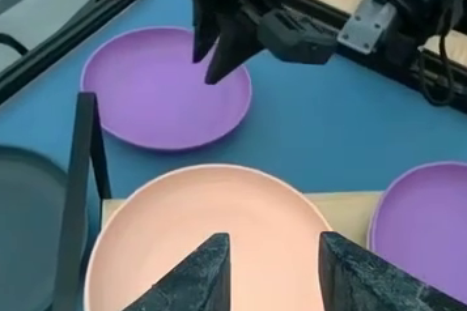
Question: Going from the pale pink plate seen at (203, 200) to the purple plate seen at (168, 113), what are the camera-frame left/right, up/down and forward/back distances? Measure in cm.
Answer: 5.3 cm to the left; 9.5 cm up; 12.9 cm forward

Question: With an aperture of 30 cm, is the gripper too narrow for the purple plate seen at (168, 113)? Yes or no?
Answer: no

